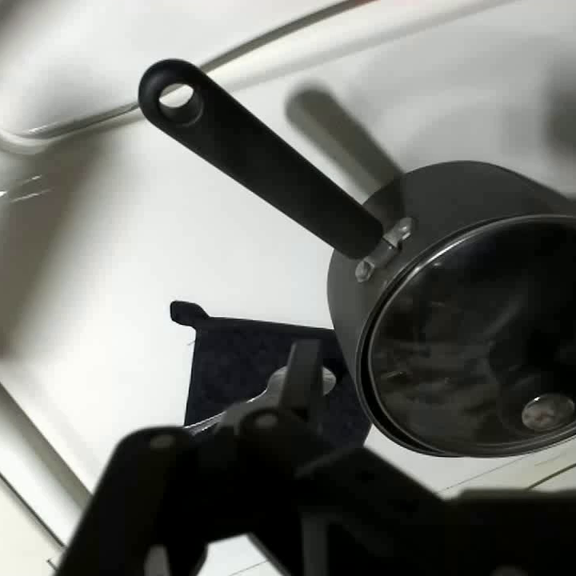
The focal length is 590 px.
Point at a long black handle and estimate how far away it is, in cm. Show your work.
Location: (264, 163)
Edges: (145, 73), (376, 247)
Apparent span = sqrt((376 - 145)^2 + (247 - 73)^2) = 289 px
Physical span ≈ 14.7 cm
Distance from the camera = focal length * physical span / apparent span = 590 * 14.7 / 289 = 30.0 cm
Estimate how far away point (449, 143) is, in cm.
41.4
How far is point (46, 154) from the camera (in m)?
0.364
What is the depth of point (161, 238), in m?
0.401
